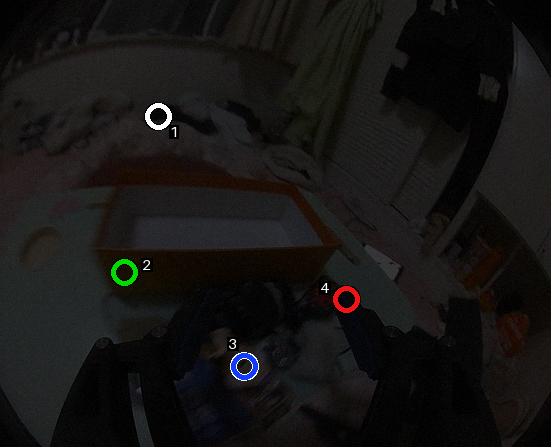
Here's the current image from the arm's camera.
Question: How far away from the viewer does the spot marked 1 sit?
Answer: 79.6cm.

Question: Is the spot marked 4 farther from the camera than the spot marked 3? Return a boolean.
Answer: False

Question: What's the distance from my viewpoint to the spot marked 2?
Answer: 13.8cm.

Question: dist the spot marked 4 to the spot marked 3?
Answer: 8.6cm.

